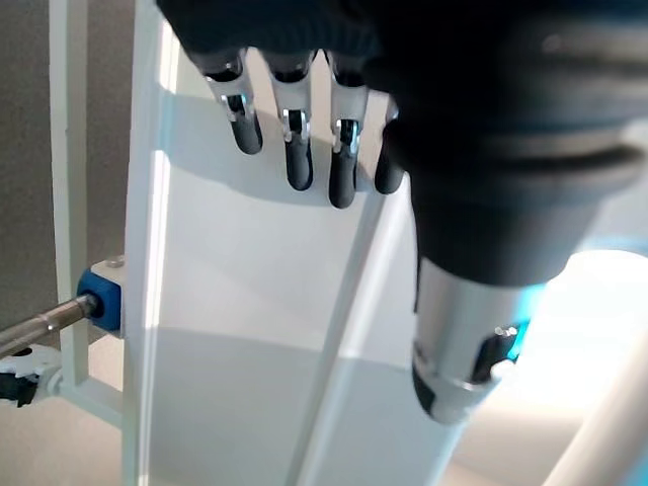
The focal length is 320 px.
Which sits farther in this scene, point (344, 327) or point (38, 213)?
point (38, 213)

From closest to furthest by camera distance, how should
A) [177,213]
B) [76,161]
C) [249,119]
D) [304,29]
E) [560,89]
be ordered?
[560,89], [304,29], [249,119], [177,213], [76,161]

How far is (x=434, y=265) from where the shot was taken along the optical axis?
6.4 cm

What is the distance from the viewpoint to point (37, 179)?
46.2 cm

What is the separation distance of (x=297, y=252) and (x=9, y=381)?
51.6 cm

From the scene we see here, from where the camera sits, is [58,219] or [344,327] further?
[58,219]

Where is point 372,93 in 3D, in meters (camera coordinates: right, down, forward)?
(0.019, -0.077, 0.146)

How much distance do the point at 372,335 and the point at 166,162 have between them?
0.466 feet

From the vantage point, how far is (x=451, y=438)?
0.164 meters

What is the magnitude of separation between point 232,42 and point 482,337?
0.281 ft

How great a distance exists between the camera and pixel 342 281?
15.9 centimetres

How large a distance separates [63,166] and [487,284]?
1.631 ft

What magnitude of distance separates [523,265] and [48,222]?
0.636 metres

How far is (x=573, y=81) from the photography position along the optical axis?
0.135 ft

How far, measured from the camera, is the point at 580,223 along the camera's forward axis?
52mm

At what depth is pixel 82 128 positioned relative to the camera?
391 millimetres

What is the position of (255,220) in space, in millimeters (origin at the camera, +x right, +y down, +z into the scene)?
(-39, -21, 165)

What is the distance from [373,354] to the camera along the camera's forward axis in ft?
0.534

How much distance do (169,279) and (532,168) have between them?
190 mm

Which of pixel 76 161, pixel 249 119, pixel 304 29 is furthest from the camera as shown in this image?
pixel 76 161

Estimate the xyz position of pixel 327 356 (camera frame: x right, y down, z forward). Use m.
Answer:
(-0.002, 0.052, 0.169)

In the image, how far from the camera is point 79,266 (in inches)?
16.56

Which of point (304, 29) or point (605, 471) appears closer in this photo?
point (304, 29)
